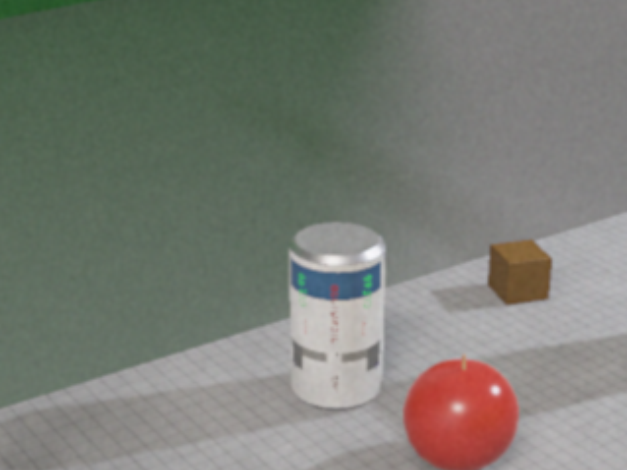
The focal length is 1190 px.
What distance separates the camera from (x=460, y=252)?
2.714m

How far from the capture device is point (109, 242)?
277.0cm

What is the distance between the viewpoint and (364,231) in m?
0.846

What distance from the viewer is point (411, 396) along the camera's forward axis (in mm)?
771

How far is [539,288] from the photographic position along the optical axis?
3.293 ft

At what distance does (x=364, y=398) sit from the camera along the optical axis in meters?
0.855
